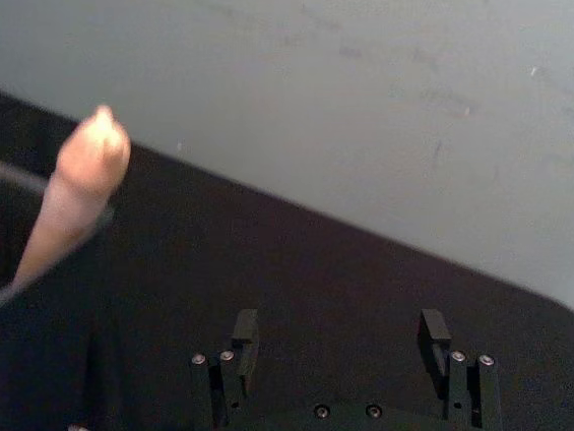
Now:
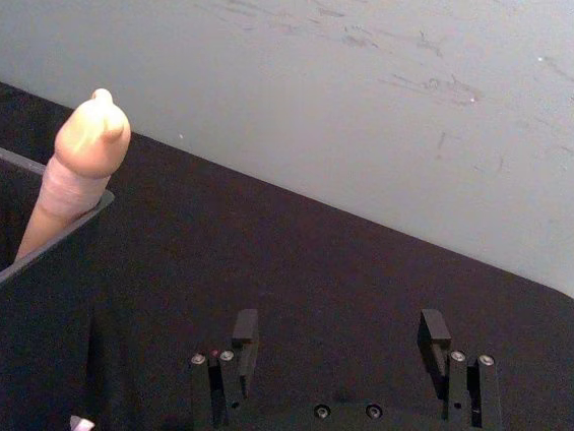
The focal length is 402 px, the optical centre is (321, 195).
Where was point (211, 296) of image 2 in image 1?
[209, 306]
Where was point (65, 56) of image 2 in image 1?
[65, 66]
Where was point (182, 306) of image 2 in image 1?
[180, 316]
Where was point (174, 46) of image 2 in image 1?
[173, 57]
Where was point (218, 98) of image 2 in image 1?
[217, 108]
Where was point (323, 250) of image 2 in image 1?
[320, 259]
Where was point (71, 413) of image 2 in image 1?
[70, 423]
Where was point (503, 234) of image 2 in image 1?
[499, 242]
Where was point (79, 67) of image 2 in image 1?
[79, 77]
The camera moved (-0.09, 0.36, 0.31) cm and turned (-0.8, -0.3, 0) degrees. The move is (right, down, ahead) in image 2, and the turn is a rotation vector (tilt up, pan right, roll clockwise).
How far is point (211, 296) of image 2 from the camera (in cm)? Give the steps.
In image 1: (209, 306)
Lens distortion: small
With the camera's turn undone = (209, 306) rotated by (0.8, 0.3, 0) degrees = (212, 300)
Shift in y = 300 − 296 = 4 px, too small to triangulate
Estimated depth ≈ 26.9 cm
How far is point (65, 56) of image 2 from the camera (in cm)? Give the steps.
In image 1: (65, 66)
Lens distortion: small
With the camera's turn undone = (65, 66) rotated by (0.8, 0.3, 0) degrees = (67, 60)
Shift in y = 60 − 56 = 4 px, too small to triangulate
Estimated depth ≈ 40.2 cm
